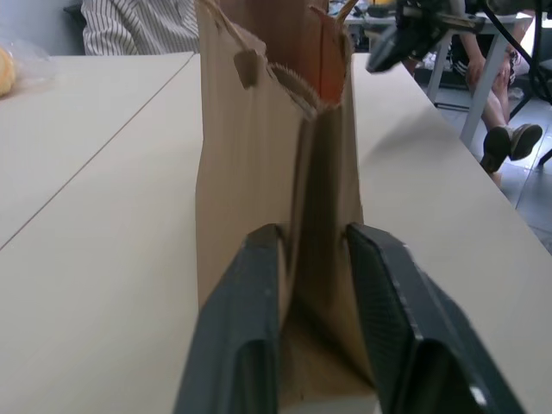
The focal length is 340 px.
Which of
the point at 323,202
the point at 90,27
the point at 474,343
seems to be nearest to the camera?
the point at 474,343

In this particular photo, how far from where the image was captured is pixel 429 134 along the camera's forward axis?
0.373 meters

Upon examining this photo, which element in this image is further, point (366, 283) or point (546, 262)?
point (546, 262)

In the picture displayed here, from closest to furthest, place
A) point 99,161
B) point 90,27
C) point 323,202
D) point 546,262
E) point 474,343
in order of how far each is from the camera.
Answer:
point 474,343, point 323,202, point 546,262, point 99,161, point 90,27

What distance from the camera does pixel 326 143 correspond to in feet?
0.259

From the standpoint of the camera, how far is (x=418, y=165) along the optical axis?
0.325 meters

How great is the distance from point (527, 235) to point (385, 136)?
171 mm

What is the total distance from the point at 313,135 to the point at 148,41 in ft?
3.168

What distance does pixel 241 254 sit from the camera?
0.075 m

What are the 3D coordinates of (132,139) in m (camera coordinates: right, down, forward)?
(-0.159, -0.077, 0.380)

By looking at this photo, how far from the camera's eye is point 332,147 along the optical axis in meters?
0.080

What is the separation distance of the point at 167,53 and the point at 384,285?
1.012m

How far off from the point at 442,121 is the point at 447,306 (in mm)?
390

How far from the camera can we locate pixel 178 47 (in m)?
0.938

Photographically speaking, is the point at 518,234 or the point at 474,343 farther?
the point at 518,234

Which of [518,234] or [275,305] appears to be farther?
[518,234]

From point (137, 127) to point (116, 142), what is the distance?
1.64 inches

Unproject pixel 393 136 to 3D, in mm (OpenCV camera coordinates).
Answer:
(130, -78, 370)

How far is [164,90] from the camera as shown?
20.23 inches

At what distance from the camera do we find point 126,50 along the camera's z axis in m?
0.870

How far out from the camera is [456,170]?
317 millimetres

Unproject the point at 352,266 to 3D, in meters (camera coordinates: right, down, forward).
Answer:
(0.020, 0.015, 0.085)
